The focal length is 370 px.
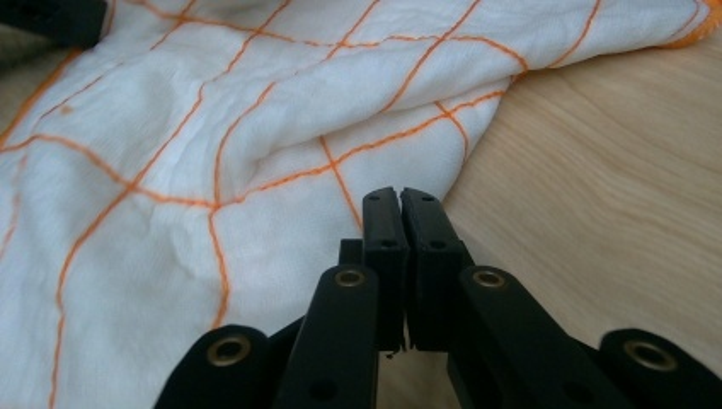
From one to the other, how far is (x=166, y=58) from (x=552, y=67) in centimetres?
16.6

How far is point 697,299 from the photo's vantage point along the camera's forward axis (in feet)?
0.338

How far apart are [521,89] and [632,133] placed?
0.042 m

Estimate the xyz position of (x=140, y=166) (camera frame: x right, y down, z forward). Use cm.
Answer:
(-7.6, -1.3, 12.8)

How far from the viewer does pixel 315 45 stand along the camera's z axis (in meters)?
0.165

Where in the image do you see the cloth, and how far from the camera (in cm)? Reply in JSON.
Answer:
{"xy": [212, 128], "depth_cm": 13.2}

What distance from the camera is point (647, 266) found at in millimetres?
108

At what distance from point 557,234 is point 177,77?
0.162 meters

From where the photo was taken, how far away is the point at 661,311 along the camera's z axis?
0.102 m

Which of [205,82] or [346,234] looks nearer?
[346,234]

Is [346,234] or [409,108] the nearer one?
[346,234]

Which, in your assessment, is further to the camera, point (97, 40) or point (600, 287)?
point (97, 40)

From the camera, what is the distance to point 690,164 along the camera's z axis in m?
0.124

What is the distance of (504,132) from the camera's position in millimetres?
135

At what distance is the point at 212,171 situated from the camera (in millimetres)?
117

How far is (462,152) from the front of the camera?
0.381 feet

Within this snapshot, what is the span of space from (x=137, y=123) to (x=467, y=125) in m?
0.121

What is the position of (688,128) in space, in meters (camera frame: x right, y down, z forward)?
(0.117, -0.027, 0.131)
